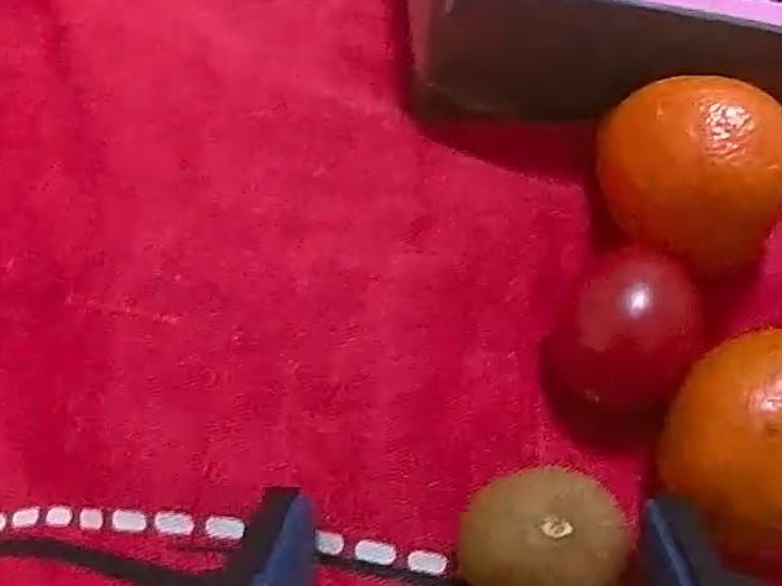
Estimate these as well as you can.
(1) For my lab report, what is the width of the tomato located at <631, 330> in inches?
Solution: 1.0
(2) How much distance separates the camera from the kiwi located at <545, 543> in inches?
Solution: 4.4
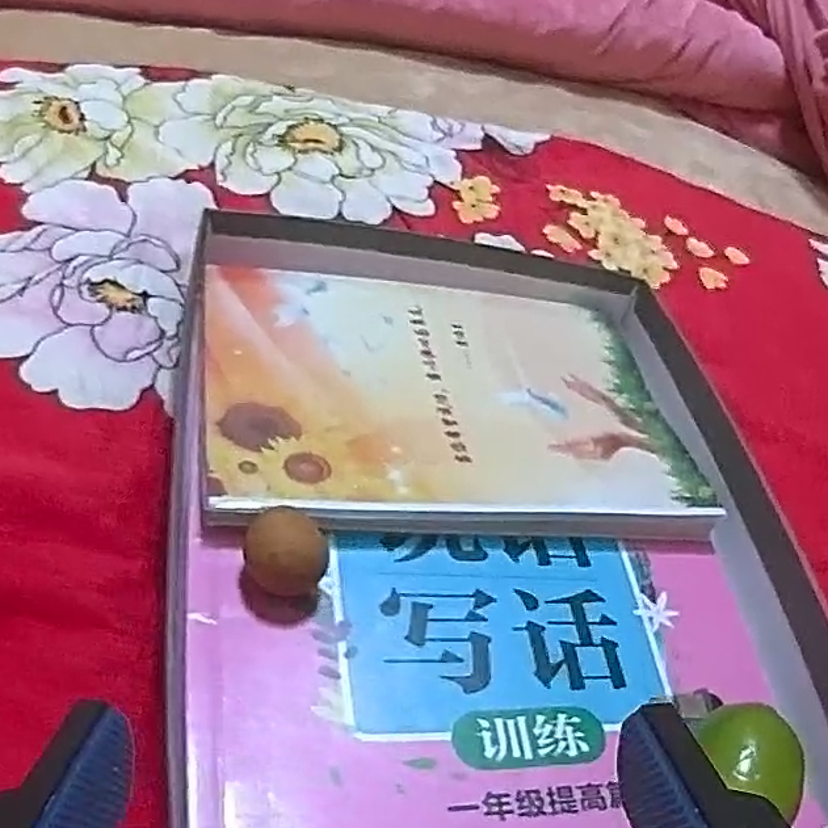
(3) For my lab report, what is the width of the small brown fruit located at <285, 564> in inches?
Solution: 1.1
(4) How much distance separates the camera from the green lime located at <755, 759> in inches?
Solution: 8.2
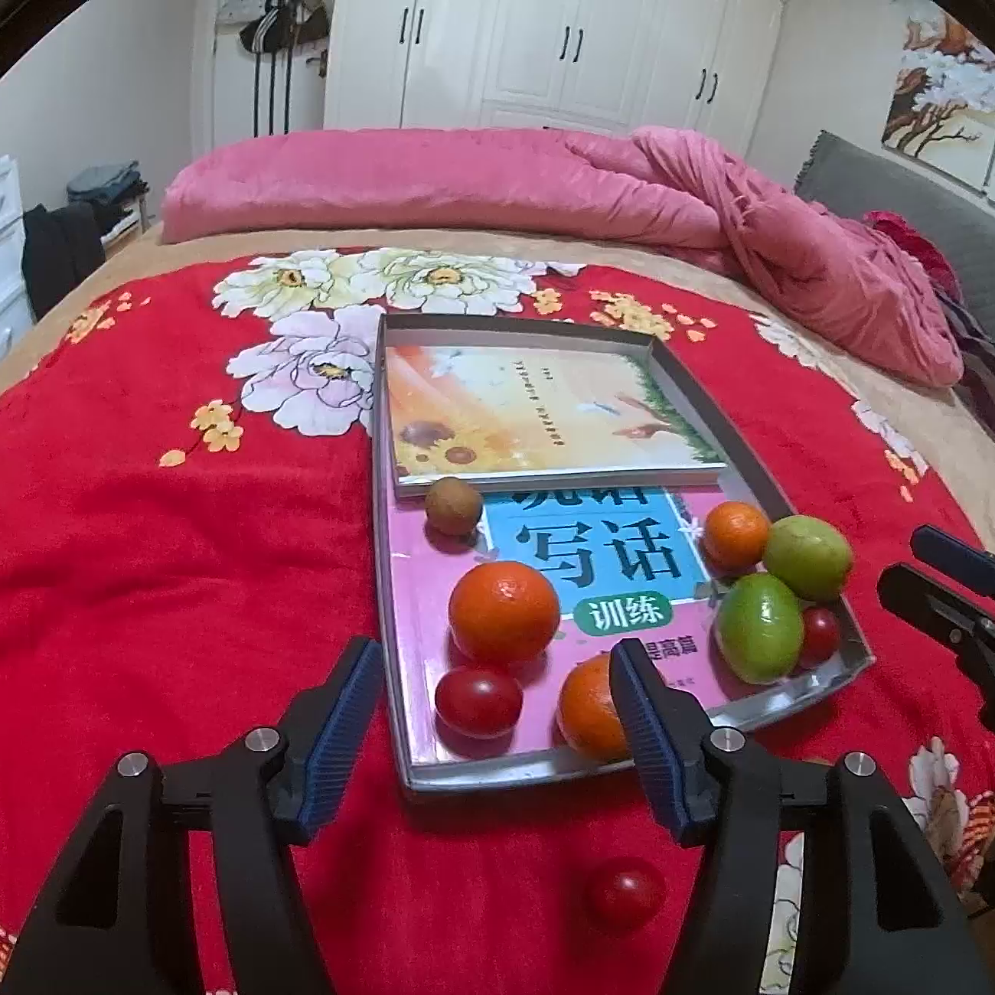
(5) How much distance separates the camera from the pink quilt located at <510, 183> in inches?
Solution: 21.9
